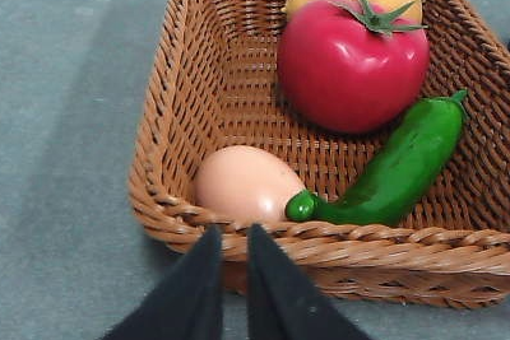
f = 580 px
Gripper aimed at the brown wicker basket seen at (188, 64), within 0.75 inches? no
Gripper aimed at the pale egg seen at (247, 182), within 1 inch? no
Gripper aimed at the glossy red tomato seen at (353, 61), within 1.2 inches? no
Gripper aimed at the green pepper seen at (392, 167), within 2 inches? no
From the fingertips, how far forward (along the gripper axis) is the glossy red tomato seen at (353, 61)? roughly 7.3 inches
How far in front of the end effector tip, along its axis, is the green pepper seen at (392, 167)? roughly 5.6 inches
